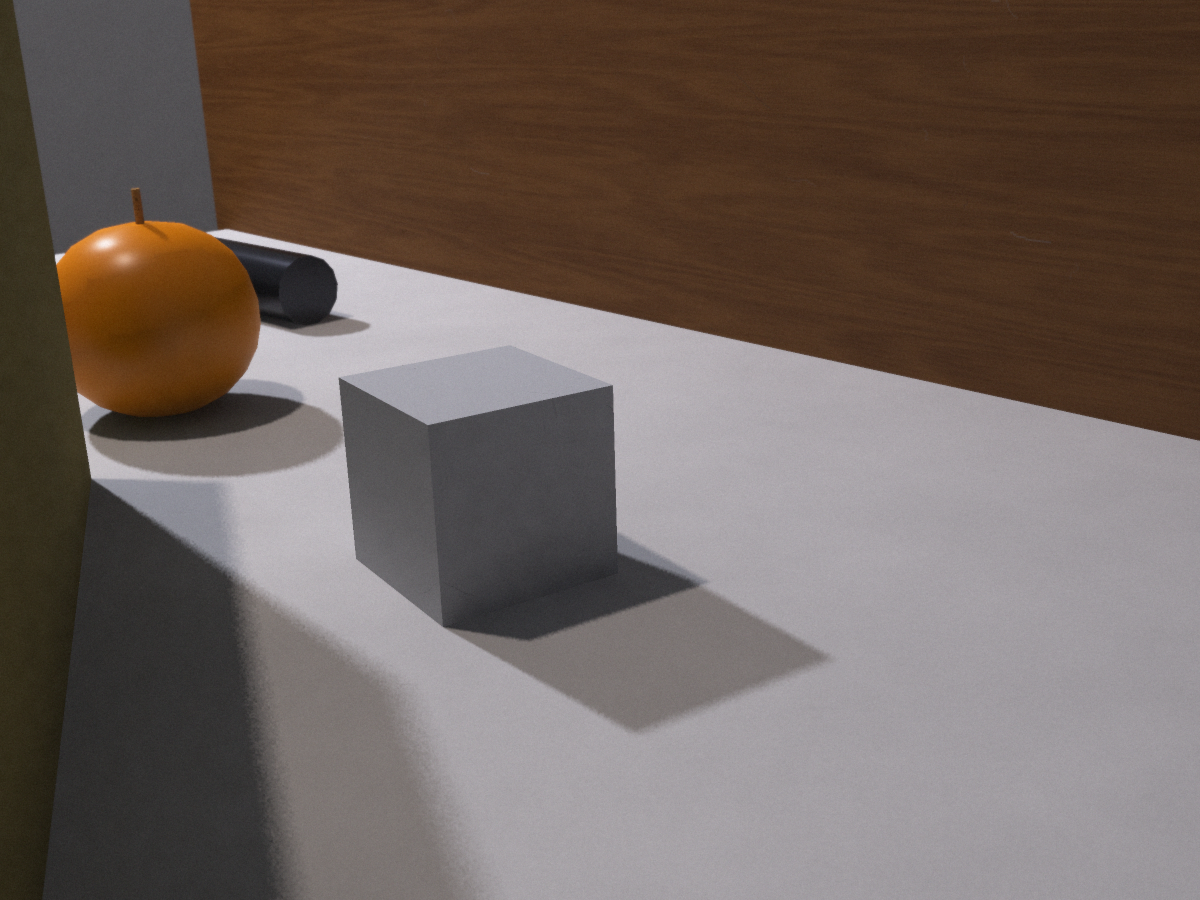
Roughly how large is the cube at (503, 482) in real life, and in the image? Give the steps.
True size ≈ 5.9 cm
Edge pixels: (350, 498), (614, 472)
Size in the image = √((614 − 350)² + (498 − 472)²) = 265 px
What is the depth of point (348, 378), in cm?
28.0
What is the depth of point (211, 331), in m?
0.379
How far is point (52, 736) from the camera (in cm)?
21.6
